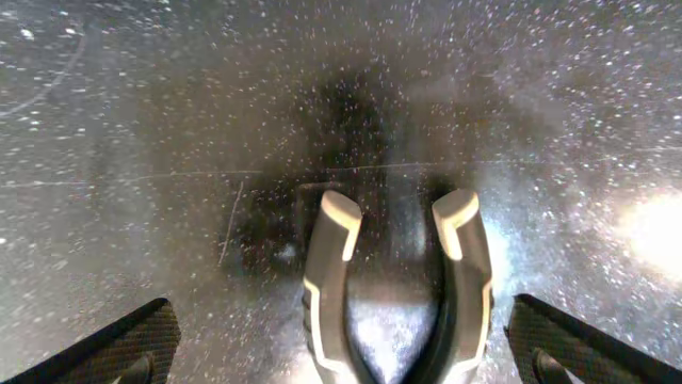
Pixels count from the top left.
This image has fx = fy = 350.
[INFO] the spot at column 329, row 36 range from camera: 10 centimetres
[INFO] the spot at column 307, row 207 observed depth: 11 centimetres
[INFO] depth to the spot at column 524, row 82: 10 centimetres
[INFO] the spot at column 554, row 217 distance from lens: 11 centimetres
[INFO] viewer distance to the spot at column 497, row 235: 11 centimetres
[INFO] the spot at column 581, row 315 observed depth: 12 centimetres
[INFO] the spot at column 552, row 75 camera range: 10 centimetres
